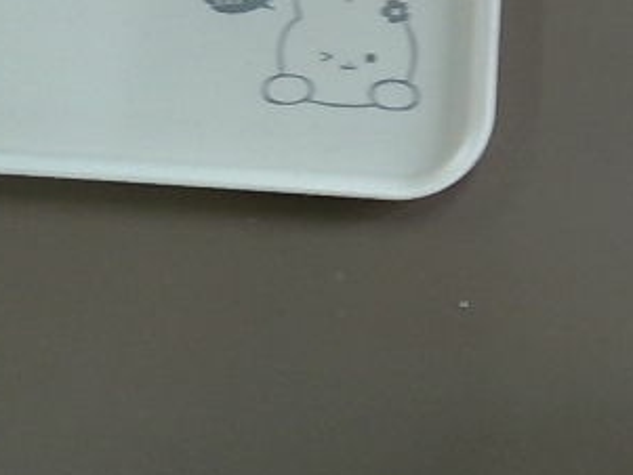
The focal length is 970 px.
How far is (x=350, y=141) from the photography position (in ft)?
1.200

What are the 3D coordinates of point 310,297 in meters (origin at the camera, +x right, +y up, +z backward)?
(-0.002, -0.022, -0.364)

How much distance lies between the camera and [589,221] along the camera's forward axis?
34.4cm

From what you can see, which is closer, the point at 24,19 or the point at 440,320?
the point at 440,320

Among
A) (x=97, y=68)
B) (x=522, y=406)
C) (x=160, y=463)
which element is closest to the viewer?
(x=522, y=406)

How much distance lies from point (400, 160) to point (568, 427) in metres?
0.113

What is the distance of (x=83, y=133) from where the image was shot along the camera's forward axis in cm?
39.0

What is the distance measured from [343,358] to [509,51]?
13.0 centimetres

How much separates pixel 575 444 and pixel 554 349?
3.3cm

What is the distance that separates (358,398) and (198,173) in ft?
0.336

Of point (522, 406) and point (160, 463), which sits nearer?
point (522, 406)

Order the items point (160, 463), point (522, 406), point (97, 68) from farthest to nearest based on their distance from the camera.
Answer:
1. point (97, 68)
2. point (160, 463)
3. point (522, 406)

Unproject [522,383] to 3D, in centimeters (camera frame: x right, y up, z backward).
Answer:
(7.3, -5.2, -34.3)

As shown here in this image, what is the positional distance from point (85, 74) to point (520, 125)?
0.172m

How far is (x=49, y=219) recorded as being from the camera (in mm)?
390

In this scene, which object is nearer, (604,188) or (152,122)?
(604,188)

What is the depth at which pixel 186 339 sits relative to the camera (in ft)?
1.221

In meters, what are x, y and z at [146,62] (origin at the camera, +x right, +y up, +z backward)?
(-0.066, 0.069, -0.388)

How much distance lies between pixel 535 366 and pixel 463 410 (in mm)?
30

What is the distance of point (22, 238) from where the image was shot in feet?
1.283

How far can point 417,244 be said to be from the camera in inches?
14.07

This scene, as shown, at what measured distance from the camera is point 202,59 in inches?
15.08

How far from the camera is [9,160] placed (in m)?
0.390
